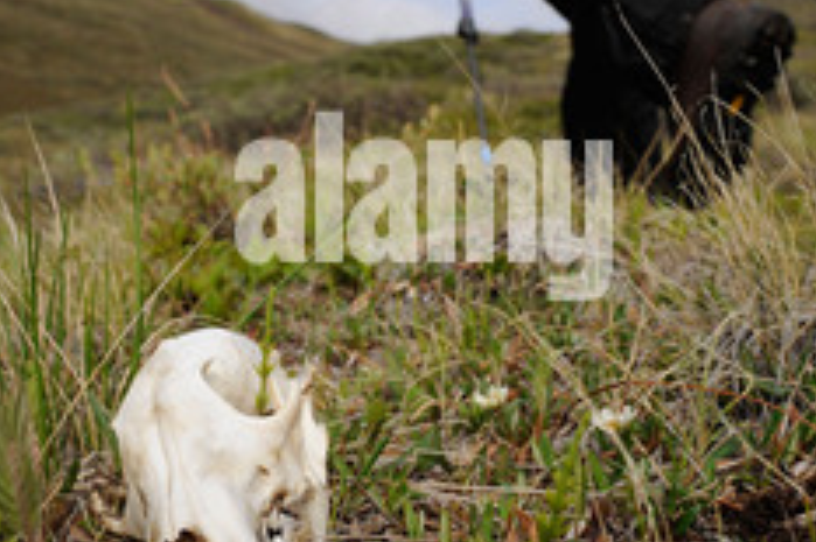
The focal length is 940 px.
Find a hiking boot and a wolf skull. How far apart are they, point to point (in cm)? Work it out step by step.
Hiking boot: pixel (723, 89), depth ≈ 115.9 cm
Wolf skull: pixel (225, 484), depth ≈ 57.4 cm
Gap across the image ≈ 59.7 cm
Depth gap = 115.9 - 57.4 = 58.5 cm
Distance = √(gap across the image² + depth gap²) = √(59.7² + 58.5²) = 83.6 cm
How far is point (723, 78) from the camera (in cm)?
114.5
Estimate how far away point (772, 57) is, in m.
1.164
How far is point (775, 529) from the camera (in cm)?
64.7
